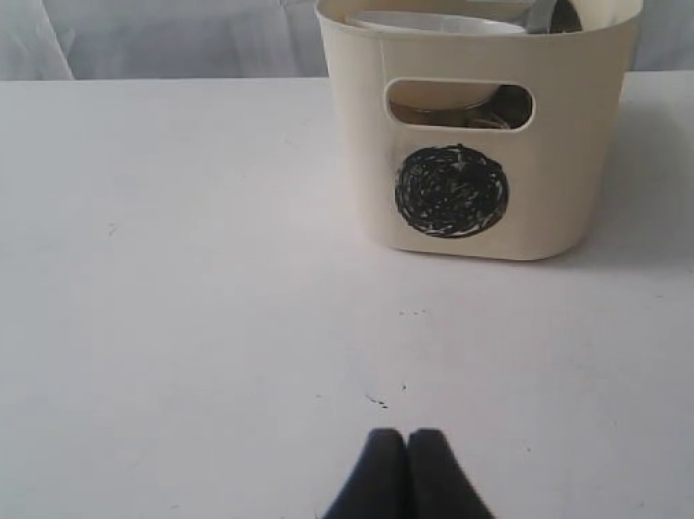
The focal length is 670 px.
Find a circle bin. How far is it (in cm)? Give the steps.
Position in the image: (510, 195)
Edges: (340, 130), (611, 130)
Size in pixels = 611 − 340 = 271 px
True size ≈ 15.1 cm
Distance from the camera = focal length × true size ÷ size in pixels = 670 × 15.1 ÷ 271 = 37.3 cm
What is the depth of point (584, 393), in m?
0.33
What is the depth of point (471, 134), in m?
0.36
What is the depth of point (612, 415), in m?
0.32
